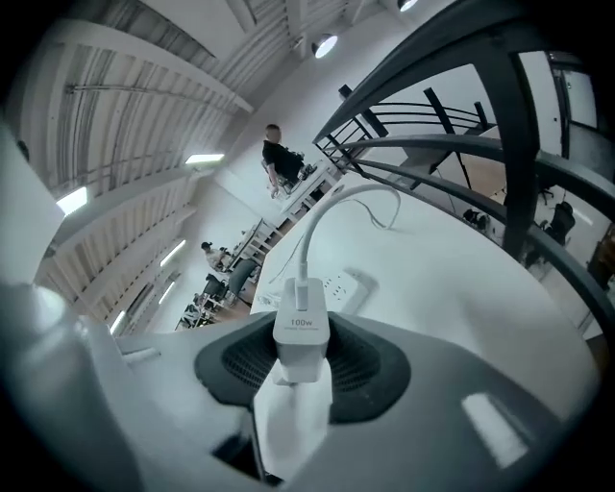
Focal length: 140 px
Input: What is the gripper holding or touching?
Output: It appears to be holding a white 100W charger with a cable plugged into it.
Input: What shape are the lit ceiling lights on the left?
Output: They are long and rectangular.
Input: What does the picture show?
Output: A fisheye view, tilted to one side, of a large room with people at desks, a white table beside dark railings, and a gripper in the foreground.
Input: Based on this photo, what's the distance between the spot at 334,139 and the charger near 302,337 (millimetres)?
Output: roughly 1481 millimetres
